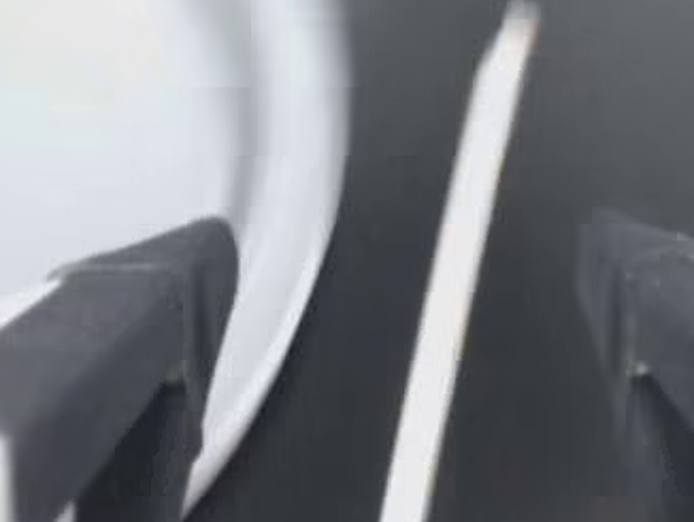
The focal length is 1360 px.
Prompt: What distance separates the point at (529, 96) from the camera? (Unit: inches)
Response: 14.9

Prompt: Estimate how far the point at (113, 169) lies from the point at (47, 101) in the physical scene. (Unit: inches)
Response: 1.0

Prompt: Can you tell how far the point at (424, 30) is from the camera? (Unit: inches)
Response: 15.0

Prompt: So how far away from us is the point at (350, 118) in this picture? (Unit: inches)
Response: 14.5

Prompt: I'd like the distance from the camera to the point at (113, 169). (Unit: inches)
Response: 13.8

